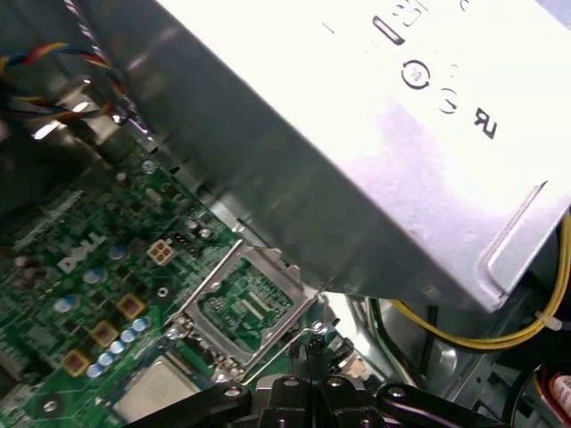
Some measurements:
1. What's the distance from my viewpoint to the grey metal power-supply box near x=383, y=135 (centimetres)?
6.7cm
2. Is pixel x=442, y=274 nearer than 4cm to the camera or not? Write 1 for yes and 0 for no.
0
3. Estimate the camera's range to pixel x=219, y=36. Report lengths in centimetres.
6.7cm
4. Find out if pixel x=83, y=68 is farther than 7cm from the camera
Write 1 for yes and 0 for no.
1
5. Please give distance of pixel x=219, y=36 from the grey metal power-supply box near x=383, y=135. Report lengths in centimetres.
3.6cm
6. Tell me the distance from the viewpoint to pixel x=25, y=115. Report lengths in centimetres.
13.8cm
